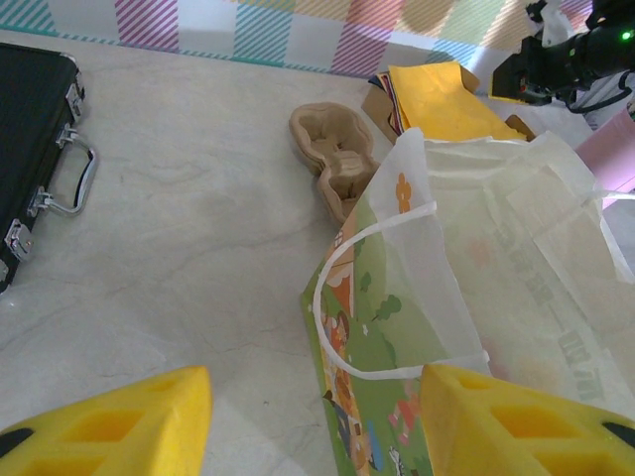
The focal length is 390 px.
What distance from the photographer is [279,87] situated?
0.629 metres

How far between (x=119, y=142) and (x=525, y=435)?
1.750 ft

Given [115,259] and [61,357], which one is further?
[115,259]

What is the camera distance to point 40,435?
6.1cm

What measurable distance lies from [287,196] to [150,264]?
0.190m

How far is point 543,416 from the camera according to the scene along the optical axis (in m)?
0.069

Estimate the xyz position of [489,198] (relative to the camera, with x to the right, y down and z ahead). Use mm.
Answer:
(144, -33, 314)

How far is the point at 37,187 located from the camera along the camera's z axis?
0.393 meters

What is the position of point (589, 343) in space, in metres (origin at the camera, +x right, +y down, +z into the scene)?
(0.182, 0.068, 0.252)

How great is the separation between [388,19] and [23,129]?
21.81 inches

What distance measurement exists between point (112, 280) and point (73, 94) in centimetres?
23.6

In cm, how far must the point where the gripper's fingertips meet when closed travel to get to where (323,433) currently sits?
31.8

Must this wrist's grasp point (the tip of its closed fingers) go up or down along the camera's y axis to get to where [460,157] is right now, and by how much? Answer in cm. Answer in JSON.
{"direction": "up", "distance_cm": 9.2}

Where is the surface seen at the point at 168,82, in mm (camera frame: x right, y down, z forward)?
(-212, -232, 572)

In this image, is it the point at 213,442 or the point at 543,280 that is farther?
the point at 213,442

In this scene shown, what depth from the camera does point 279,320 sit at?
0.422 meters

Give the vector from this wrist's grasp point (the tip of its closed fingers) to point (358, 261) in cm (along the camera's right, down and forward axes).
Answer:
(3.4, -1.9, 19.9)

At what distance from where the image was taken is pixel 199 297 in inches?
16.25

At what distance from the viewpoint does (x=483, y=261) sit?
33.4cm

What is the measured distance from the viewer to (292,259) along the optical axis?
465 millimetres

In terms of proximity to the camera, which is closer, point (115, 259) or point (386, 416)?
point (386, 416)

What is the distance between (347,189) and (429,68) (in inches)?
12.39

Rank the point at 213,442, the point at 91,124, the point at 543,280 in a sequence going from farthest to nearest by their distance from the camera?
the point at 91,124 > the point at 213,442 > the point at 543,280

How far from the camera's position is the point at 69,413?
0.225 feet

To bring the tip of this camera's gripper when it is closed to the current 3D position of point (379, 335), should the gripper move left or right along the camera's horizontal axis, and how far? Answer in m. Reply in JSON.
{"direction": "right", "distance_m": 0.046}

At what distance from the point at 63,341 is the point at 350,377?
26.5cm

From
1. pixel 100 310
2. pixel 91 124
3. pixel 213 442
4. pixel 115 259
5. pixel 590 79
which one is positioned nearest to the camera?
pixel 213 442
